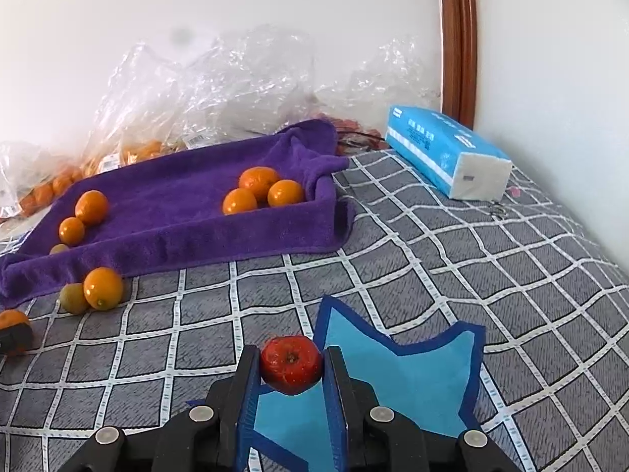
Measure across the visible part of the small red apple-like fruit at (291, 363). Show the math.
Actual size ≈ 2.3 cm
Opposite edges: (291, 336), (291, 395)
Size in the image = 395 − 336 = 59 px
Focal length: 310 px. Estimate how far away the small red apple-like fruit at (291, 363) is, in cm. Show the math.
Depth = focal length × actual size / size in the image = 310 × 2.3 / 59 = 12.1 cm
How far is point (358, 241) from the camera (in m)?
0.24
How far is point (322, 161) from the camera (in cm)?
27.5
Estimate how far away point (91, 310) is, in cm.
21.2
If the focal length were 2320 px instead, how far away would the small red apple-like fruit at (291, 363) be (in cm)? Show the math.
Depth = focal length × actual size / size in the image = 2320 × 2.3 / 59 = 90.4 cm
